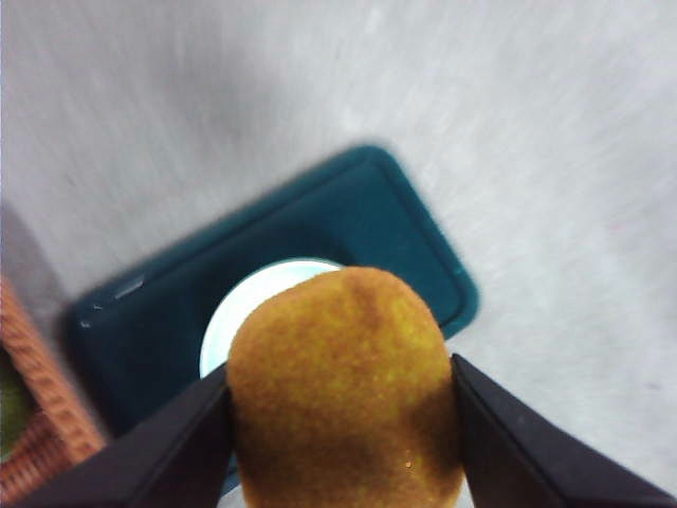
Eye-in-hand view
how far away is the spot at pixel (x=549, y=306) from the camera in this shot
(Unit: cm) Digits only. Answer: 38.9
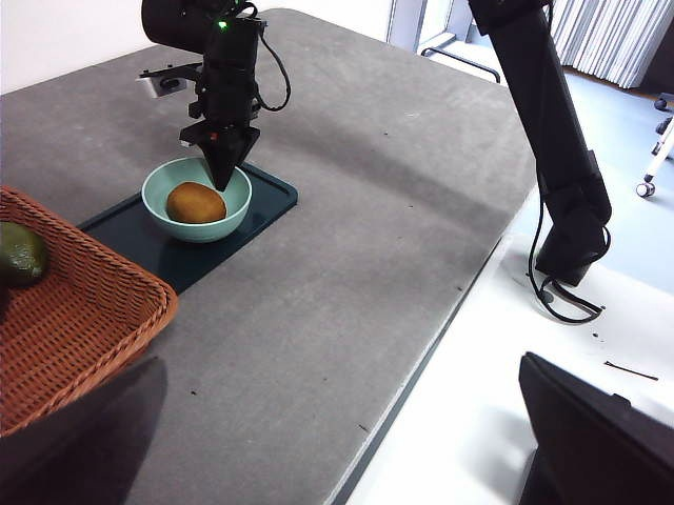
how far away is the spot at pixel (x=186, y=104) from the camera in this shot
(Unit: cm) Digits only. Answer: 81.6
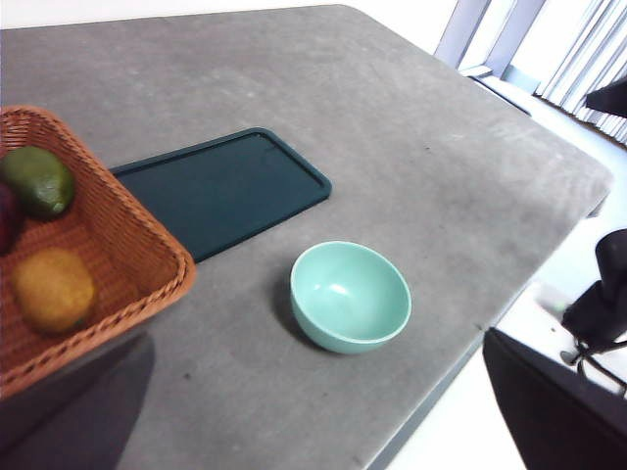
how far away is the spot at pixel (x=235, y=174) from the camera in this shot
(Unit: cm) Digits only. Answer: 57.4
